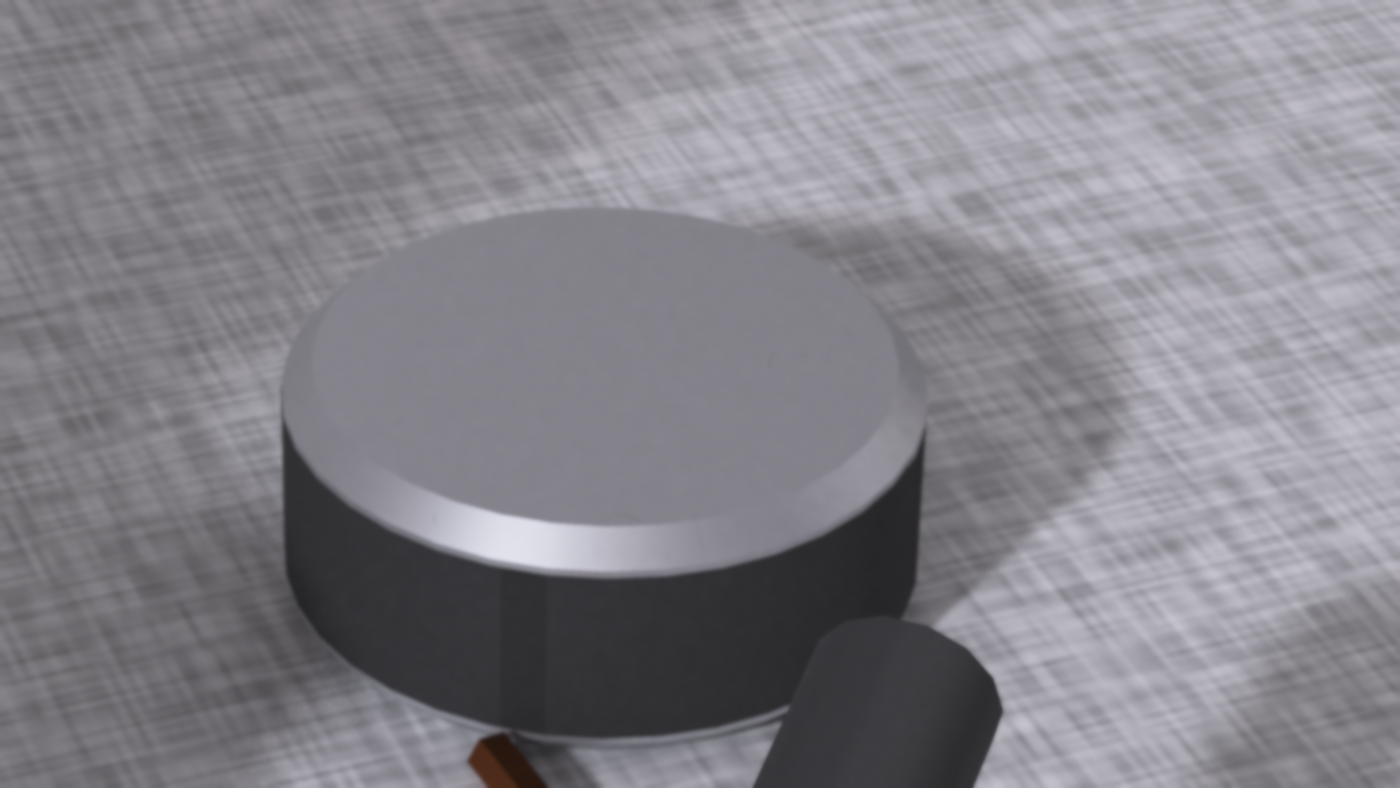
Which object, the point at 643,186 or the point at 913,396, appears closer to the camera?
the point at 913,396

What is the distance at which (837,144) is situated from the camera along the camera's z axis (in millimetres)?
765

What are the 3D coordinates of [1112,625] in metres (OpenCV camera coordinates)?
(0.055, 0.031, 0.661)

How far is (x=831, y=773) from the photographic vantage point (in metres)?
0.516

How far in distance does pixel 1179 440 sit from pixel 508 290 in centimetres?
10.3

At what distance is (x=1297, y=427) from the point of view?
703mm

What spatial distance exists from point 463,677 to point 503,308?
5.6 cm

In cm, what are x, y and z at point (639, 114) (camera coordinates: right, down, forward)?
(-0.9, -4.4, 77.1)

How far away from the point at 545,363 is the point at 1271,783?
109 millimetres

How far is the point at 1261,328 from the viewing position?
0.724m

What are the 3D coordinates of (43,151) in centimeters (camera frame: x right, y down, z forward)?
(-10.0, -3.7, 75.7)

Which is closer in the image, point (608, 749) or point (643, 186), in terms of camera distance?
point (608, 749)

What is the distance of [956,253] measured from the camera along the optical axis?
74.0 centimetres

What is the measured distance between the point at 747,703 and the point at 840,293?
6.3cm

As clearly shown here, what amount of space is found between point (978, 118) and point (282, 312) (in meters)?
0.121

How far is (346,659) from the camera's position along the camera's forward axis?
641 mm

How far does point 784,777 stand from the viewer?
518 millimetres

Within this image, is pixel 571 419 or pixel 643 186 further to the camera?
pixel 643 186

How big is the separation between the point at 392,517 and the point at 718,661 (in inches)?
1.77

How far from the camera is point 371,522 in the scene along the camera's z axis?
625 millimetres

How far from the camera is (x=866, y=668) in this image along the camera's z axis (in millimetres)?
527
